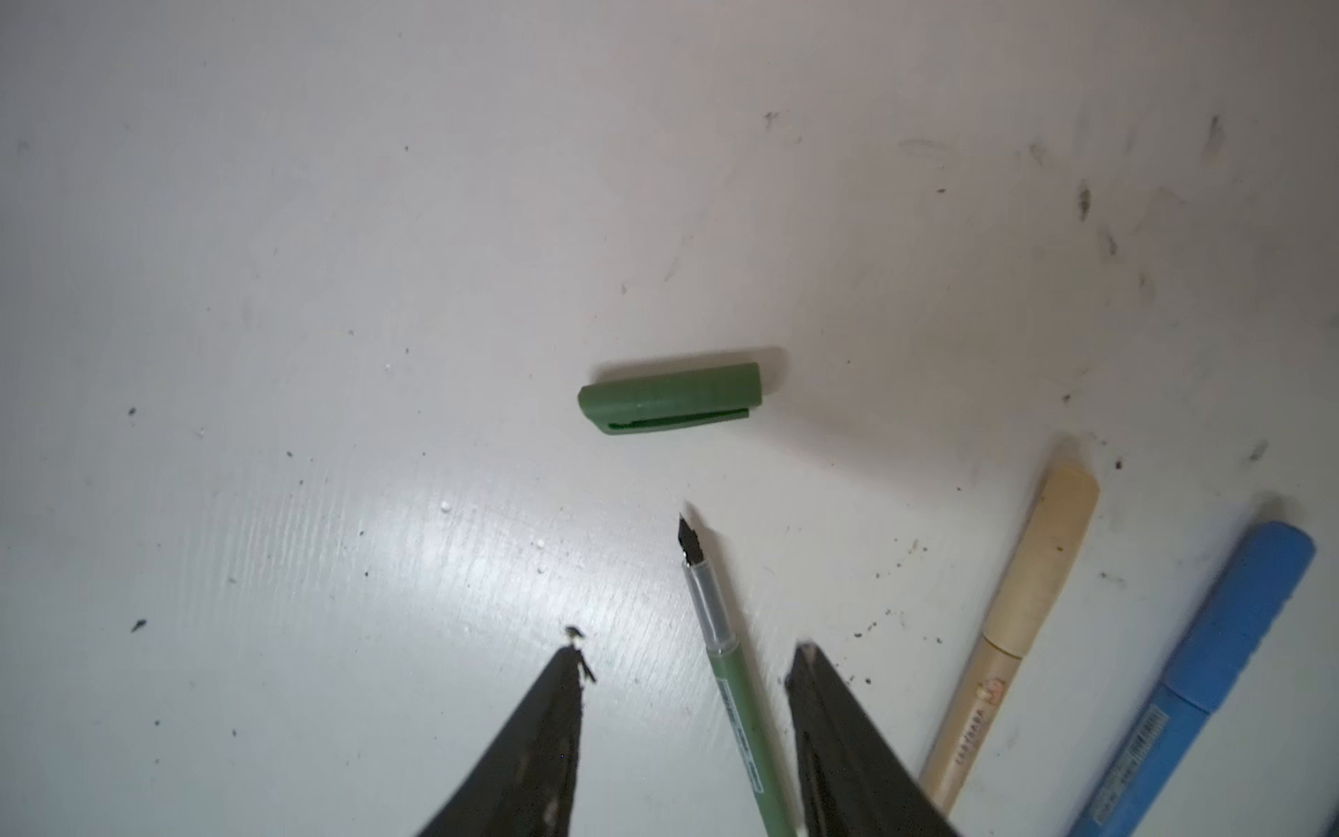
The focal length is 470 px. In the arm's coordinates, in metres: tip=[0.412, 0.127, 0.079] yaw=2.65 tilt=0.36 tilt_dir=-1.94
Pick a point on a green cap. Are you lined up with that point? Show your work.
Green cap: at (681, 399)
Going straight down, the gripper lands at: (689, 539)
Gap right in the image ≈ -0.002 m
Gap up in the image ≈ 0.046 m
Image right, in the arm's axes = (cos(yaw), sin(yaw)) = (cos(2.65), sin(2.65)) = (-0.882, 0.472)
Image up, in the arm's axes = (-sin(yaw), cos(yaw)) = (-0.472, -0.882)
Move = gap right × image right + gap up × image up = -0.002 × (-0.882, 0.472) + 0.046 × (-0.472, -0.882) = (-0.020, -0.042) m
New position = tip + move = (0.412, 0.127) + (-0.020, -0.042) = (0.392, 0.085) m
Distance to move = √((-0.020)² + (-0.042)²) = 0.047 m
Lined up (within 0.02 m)? 0.047 ≥ 0.02, so no
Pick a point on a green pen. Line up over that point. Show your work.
Green pen: at (708, 602)
Going straight down, the gripper lands at: (689, 539)
Gap right in the image ≈ 0.007 m
Gap up in the image ≈ -0.021 m
Image right, in the arm's axes = (cos(yaw), sin(yaw)) = (cos(2.65), sin(2.65)) = (-0.882, 0.472)
Image up, in the arm's axes = (-sin(yaw), cos(yaw)) = (-0.472, -0.882)
Move = gap right × image right + gap up × image up = 0.007 × (-0.882, 0.472) + (-0.021) × (-0.472, -0.882) = (0.004, 0.022) m
New position = tip + move = (0.412, 0.127) + (0.004, 0.022) = (0.416, 0.149) m
Distance to move = √(0.004² + 0.022²) = 0.022 m
Lined up before moving (within 0.02 m)? 0.022 ≥ 0.02, so no
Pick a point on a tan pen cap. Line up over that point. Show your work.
Tan pen cap: at (1062, 513)
Going straight down, the gripper lands at: (689, 539)
Gap right in the image ≈ 0.113 m
Gap up in the image ≈ 0.014 m
Image right, in the arm's axes = (cos(yaw), sin(yaw)) = (cos(2.65), sin(2.65)) = (-0.882, 0.472)
Image up, in the arm's axes = (-sin(yaw), cos(yaw)) = (-0.472, -0.882)
Move = gap right × image right + gap up × image up = 0.113 × (-0.882, 0.472) + 0.014 × (-0.472, -0.882) = (-0.106, 0.041) m
New position = tip + move = (0.412, 0.127) + (-0.106, 0.041) = (0.306, 0.168) m
Distance to move = √((-0.106)² + 0.041²) = 0.114 m
Lined up before moving (within 0.02 m)? 0.114 ≥ 0.02, so no
